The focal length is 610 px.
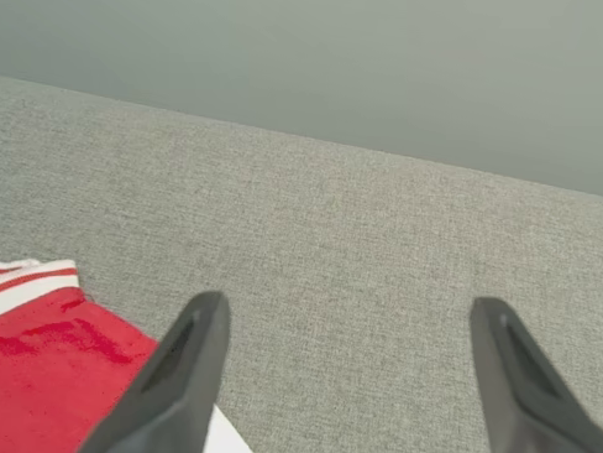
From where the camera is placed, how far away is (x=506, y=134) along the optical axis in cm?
53.6

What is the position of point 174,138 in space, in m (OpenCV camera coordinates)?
(-0.074, -0.051, 0.361)

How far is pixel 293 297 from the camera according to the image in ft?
0.926

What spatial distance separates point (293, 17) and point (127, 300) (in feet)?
1.047

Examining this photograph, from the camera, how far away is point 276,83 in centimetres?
56.0

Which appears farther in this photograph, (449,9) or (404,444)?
(449,9)

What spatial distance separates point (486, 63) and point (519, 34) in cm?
3.5

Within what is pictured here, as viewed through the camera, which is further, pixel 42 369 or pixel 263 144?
pixel 263 144

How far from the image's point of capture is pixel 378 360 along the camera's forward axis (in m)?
0.265

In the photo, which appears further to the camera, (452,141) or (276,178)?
(452,141)

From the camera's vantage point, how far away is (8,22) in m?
0.587

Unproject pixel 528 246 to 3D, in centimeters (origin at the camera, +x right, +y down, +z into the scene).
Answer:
(12.4, 1.1, 32.7)

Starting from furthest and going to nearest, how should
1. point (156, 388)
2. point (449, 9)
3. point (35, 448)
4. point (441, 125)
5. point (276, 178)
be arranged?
point (441, 125) > point (449, 9) > point (276, 178) > point (35, 448) > point (156, 388)

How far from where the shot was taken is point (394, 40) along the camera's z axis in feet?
1.634

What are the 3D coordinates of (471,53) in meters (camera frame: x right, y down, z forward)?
(0.137, -0.138, 0.489)

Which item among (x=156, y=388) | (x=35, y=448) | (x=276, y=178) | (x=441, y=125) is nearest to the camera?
(x=156, y=388)

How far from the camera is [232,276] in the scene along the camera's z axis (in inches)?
11.28

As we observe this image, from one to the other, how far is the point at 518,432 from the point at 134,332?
7.97 inches

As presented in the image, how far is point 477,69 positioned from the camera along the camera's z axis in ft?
1.632

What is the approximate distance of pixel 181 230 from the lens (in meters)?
0.304

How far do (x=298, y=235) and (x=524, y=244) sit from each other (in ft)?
0.410

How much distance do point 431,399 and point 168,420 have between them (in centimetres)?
19.6

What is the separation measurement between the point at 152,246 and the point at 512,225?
0.196 metres
